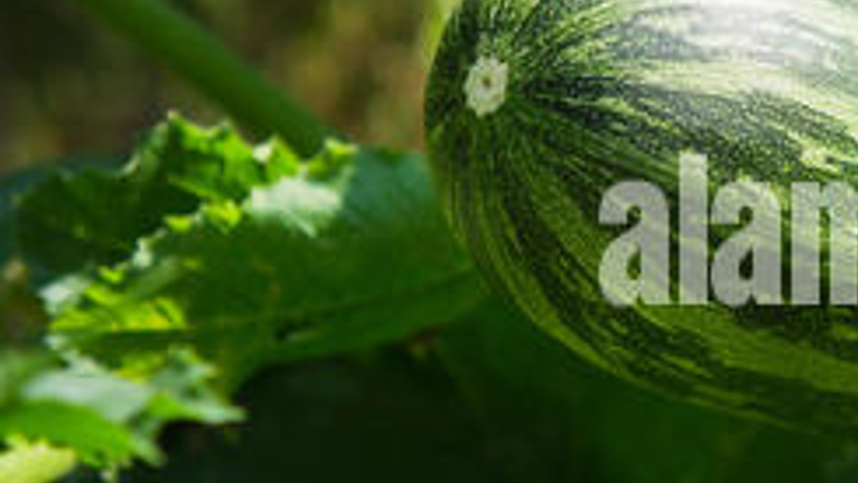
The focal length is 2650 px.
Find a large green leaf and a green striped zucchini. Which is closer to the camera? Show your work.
Large green leaf: pixel (278, 274), depth ≈ 75.4 cm
Green striped zucchini: pixel (765, 117), depth ≈ 68.3 cm
Depths: 68.3 < 75.4
Closer: green striped zucchini
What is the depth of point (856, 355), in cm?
72.3
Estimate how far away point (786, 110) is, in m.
0.686
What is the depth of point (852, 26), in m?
0.709
